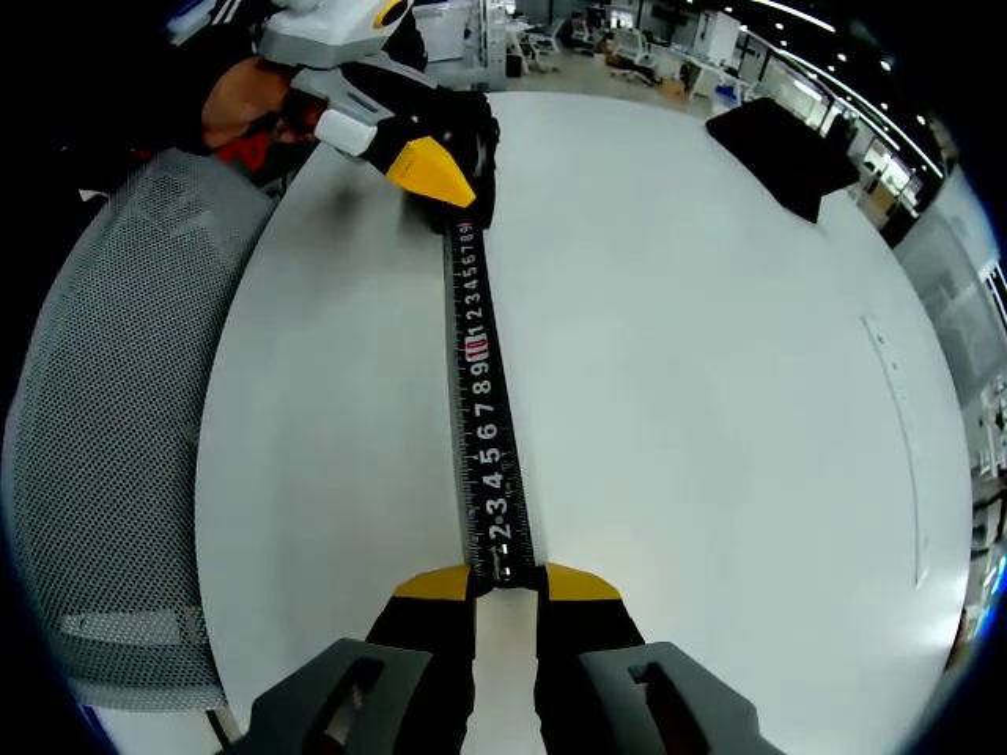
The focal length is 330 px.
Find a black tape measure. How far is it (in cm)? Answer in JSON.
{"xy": [501, 557], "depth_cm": 10.9}
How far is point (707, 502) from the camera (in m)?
0.133
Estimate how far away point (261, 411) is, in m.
0.157
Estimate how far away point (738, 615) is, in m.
0.110
